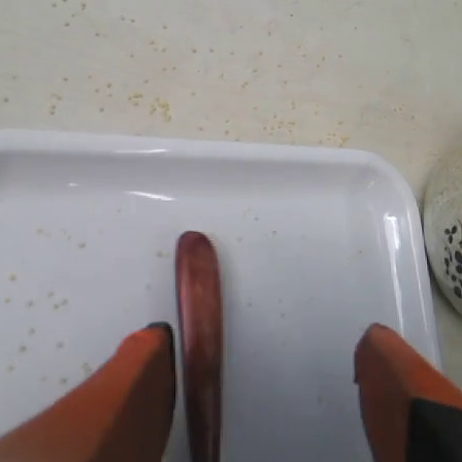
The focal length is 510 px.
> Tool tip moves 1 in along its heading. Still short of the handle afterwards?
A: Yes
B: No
A
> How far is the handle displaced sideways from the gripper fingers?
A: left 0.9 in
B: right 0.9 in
A
